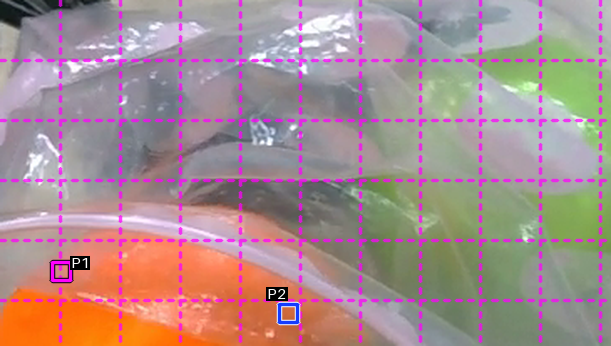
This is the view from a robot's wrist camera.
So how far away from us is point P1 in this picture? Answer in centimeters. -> about 12.3 cm
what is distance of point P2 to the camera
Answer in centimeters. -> about 12.2 cm
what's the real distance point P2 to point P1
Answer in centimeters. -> about 4.1 cm
